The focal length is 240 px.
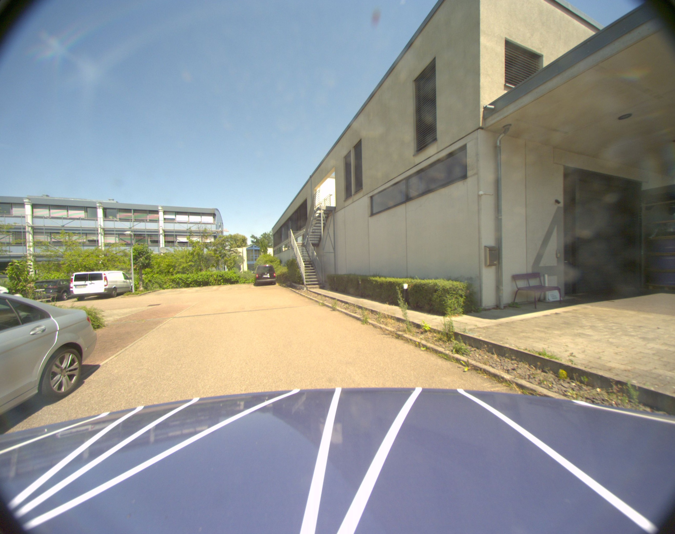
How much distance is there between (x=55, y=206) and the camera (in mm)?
27191

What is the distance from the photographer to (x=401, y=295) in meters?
7.44

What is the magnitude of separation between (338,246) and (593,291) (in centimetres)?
1169

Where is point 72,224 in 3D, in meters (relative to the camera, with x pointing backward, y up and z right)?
(-27.69, 5.26, -31.11)

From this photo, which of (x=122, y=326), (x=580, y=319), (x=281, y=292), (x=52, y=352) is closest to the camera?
(x=52, y=352)

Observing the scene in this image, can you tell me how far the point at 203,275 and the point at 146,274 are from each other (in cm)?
526

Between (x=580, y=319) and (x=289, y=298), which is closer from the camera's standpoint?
(x=580, y=319)

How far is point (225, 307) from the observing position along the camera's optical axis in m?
11.0

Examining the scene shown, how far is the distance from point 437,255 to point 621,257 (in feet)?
27.9

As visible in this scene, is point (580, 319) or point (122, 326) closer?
point (580, 319)

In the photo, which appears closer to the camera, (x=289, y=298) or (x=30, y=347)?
(x=30, y=347)

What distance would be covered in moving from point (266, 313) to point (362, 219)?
258 inches

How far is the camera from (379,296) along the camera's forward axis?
846 centimetres

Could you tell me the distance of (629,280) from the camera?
9.50 m

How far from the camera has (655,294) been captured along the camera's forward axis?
27.7 ft

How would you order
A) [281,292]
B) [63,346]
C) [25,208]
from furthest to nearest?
1. [25,208]
2. [281,292]
3. [63,346]

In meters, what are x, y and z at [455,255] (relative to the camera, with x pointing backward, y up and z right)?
(-6.85, 0.40, 3.36)

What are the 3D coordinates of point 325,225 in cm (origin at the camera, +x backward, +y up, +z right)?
(-1519, 283, -83)

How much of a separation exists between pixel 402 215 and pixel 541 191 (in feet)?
13.3

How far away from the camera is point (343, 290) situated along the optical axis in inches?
457

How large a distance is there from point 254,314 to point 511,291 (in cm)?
834

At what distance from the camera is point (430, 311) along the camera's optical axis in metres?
6.49

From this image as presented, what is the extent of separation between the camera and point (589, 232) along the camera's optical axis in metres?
8.69
